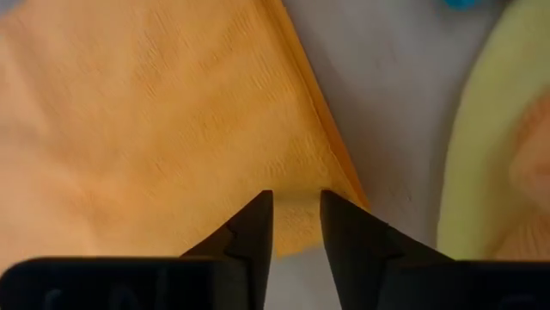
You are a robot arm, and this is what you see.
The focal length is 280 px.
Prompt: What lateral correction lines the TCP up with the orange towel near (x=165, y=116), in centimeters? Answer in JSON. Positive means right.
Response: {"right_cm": -7.0}

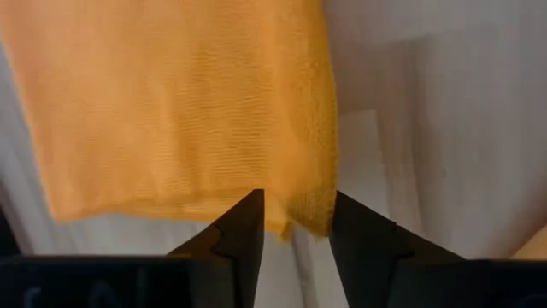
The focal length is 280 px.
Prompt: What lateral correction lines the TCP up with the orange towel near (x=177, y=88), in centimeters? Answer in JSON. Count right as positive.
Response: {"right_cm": -6.1}

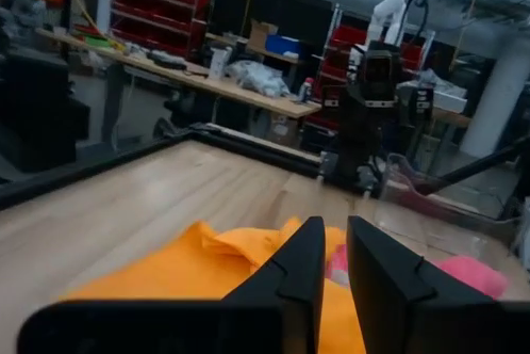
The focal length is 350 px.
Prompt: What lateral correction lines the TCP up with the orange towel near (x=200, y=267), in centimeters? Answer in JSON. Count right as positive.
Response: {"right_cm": -12.5}

